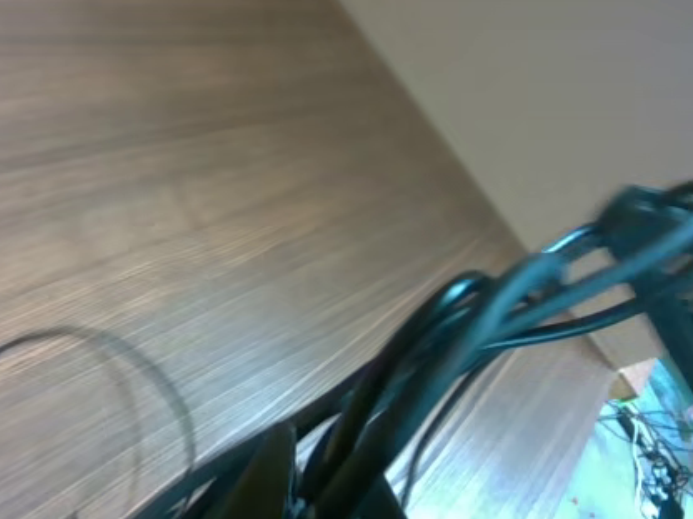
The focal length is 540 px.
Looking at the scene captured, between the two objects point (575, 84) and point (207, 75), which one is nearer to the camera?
point (207, 75)

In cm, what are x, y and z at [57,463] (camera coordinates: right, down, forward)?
(-19.1, 13.5, 34.3)

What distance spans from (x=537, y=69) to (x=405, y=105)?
7.48 inches

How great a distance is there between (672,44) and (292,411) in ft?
1.95

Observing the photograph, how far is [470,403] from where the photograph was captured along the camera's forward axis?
1.970 feet

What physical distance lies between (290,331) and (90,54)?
0.34 meters

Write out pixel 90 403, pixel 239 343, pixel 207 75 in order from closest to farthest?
pixel 90 403 < pixel 239 343 < pixel 207 75

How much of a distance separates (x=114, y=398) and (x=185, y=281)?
0.12m

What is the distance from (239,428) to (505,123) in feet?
1.90

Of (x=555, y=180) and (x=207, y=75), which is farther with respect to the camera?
(x=555, y=180)

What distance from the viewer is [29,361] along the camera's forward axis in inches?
14.22

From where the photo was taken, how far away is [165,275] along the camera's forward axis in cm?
45.5

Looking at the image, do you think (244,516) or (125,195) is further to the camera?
(125,195)

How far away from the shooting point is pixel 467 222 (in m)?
0.77

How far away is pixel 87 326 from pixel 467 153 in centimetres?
62.1

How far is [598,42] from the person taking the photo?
0.68 meters

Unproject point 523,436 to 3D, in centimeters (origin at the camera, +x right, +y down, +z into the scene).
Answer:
(20.2, 20.3, 62.7)

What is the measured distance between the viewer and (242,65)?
648 millimetres

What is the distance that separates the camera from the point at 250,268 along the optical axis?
1.680 feet

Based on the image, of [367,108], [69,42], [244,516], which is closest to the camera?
[244,516]

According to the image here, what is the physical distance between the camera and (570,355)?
76.2 cm

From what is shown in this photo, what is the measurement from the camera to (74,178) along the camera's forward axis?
0.45 metres

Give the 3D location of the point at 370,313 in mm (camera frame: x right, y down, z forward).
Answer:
(25, 57, 575)
